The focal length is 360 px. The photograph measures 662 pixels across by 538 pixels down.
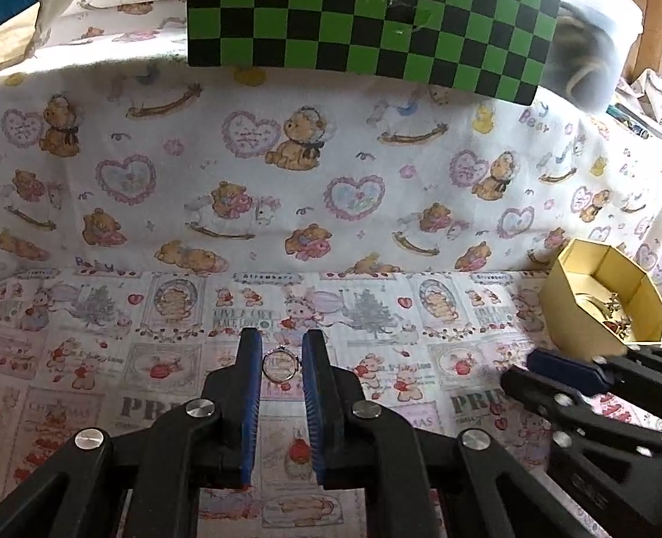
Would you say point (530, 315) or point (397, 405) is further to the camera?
point (530, 315)

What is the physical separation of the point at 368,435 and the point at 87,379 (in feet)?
0.520

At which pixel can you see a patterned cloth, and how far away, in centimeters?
(102, 371), 15.9 centimeters

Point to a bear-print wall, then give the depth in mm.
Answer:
[279, 170], 188 mm

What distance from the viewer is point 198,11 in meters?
0.106

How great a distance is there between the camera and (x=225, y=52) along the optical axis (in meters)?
0.122

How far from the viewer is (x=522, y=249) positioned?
274 millimetres

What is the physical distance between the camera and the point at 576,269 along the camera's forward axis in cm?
28.9

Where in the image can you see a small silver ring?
(280, 365)

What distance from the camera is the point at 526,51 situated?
5.37 inches

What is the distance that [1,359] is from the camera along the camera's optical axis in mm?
147

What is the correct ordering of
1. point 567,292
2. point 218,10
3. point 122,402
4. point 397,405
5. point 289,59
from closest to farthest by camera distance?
point 218,10, point 289,59, point 122,402, point 397,405, point 567,292

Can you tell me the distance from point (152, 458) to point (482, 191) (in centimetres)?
23.1

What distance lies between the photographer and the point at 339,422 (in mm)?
77

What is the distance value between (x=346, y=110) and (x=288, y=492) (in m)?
0.184

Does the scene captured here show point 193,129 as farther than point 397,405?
No

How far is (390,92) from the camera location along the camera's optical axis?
0.166 m

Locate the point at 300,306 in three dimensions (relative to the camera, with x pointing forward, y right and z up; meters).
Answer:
(0.222, -0.018, -0.023)

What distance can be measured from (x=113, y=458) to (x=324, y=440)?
0.152 feet

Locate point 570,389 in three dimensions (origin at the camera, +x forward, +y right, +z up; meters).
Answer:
(0.146, 0.122, -0.061)
